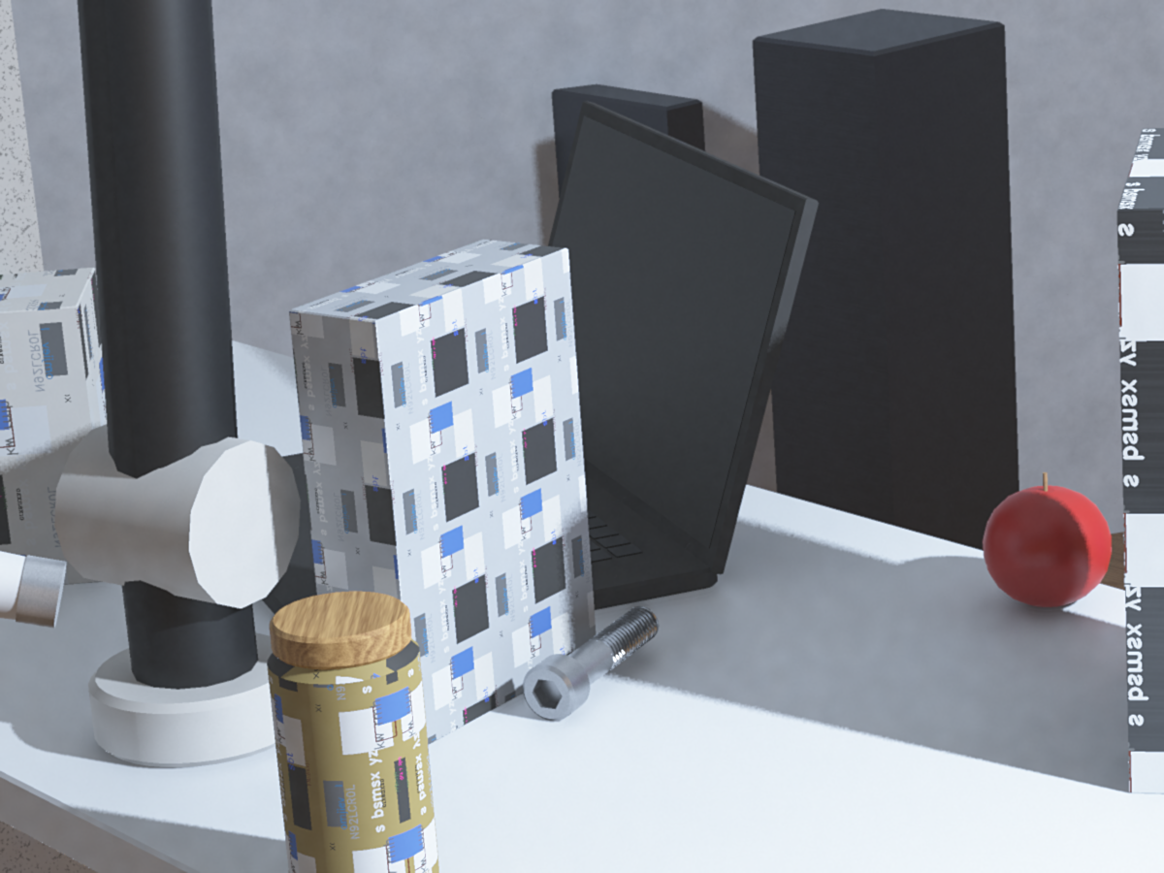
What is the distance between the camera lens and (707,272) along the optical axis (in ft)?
6.171

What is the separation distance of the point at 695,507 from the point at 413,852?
46.1cm

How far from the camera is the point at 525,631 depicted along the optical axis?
5.504 feet

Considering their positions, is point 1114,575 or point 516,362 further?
point 1114,575

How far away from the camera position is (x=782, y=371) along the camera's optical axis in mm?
3376

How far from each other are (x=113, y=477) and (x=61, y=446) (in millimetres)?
281

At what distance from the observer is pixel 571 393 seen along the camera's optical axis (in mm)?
1685

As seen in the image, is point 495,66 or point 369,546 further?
point 495,66

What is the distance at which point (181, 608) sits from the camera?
161.5cm

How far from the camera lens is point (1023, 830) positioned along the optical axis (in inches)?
58.04

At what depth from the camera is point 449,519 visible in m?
1.615

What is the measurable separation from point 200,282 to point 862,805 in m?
0.415

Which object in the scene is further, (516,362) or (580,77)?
(580,77)

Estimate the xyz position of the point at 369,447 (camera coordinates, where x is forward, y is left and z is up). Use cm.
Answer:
(157.6, 10.5, -0.6)

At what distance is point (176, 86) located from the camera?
155.3 centimetres

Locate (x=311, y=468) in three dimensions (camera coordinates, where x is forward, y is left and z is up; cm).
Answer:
(160.4, 13.6, -1.6)

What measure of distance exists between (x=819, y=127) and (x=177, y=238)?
174.3cm
